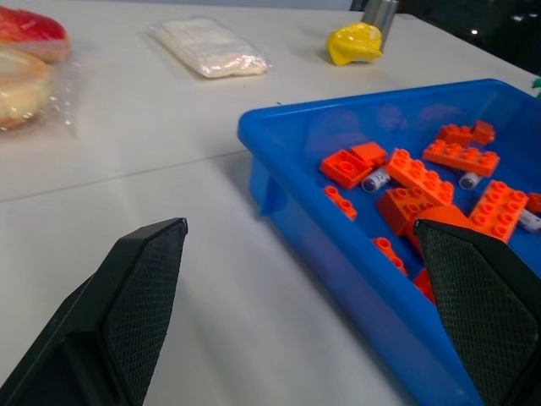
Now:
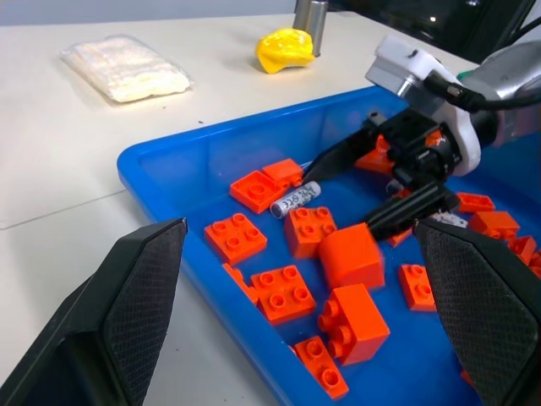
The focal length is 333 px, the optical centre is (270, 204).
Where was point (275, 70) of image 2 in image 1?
[342, 63]
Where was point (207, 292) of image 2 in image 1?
[343, 239]
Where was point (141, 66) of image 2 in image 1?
[224, 46]
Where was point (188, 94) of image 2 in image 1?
[265, 77]
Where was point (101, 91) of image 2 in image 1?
[188, 66]
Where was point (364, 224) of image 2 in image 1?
[455, 207]
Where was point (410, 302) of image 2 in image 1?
hidden
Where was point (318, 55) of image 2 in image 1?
[382, 53]
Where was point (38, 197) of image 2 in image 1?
[144, 153]
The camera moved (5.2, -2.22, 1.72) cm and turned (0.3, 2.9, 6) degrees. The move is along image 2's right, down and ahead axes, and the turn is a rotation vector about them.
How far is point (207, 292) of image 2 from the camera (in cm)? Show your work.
In image 1: (343, 239)
Lens distortion: small
Corrected for the turn = (343, 239) rotated by (-0.3, -2.9, -6) degrees = (329, 234)
Parallax in x = 329 - 207 = 122 px
Pixels from centre = 329 - 270 = 59 px
Depth = (focal length × move right - pixels from centre × move ahead) / parallax = (333 × 5.2 - 59 × 1.72) / 122 = (1731.6 - 101.48) / 122 = 1630.12 / 122 = 13.4 cm
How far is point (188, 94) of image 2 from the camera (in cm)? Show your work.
In image 1: (265, 77)
Lens distortion: small
Corrected for the turn = (265, 77) rotated by (-0.3, -2.9, -6) degrees = (235, 81)
Parallax in x = 235 - 188 = 47 px
Pixels from centre = 235 - 270 = -35 px
Depth = (focal length × move right - pixels from centre × move ahead) / parallax = (333 × 5.2 - (-35) × 1.72) / 47 = (1731.6 - (-60.2)) / 47 = 1791.8 / 47 = 38.1 cm
